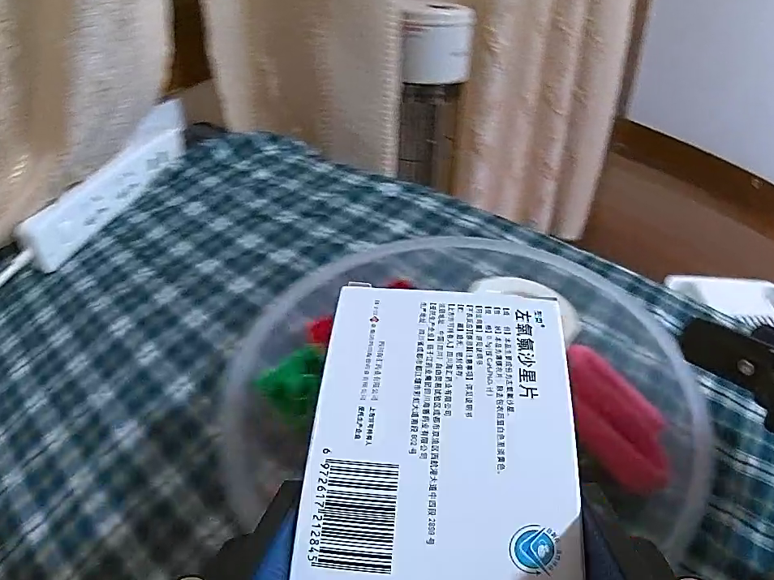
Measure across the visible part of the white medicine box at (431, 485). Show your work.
Physical span ≈ 6.2 cm
Endpoints: (305, 481), (579, 490)
Span in pixels = √((579 - 305)² + (490 - 481)²) = 274 px
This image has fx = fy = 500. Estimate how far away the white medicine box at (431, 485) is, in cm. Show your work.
Depth = focal length × physical span / span in pixels = 500 × 6.2 / 274 = 11.3 cm
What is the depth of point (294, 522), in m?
0.101
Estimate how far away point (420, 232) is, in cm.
35.0
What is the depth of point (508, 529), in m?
0.102
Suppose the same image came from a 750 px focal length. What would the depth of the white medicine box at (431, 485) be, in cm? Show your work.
Depth = focal length × physical span / span in pixels = 750 × 6.2 / 274 = 17.0 cm
